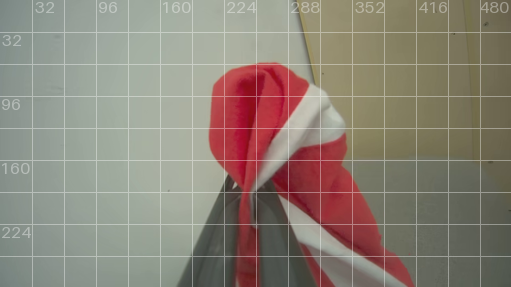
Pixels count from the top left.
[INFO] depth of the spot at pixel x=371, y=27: 59 cm
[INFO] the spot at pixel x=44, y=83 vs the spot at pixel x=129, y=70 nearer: the spot at pixel x=44, y=83
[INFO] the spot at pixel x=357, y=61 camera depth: 63 cm
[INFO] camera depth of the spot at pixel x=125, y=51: 39 cm
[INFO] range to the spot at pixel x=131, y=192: 43 cm
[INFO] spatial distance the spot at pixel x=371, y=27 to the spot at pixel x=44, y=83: 82 cm
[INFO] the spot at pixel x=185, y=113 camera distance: 48 cm
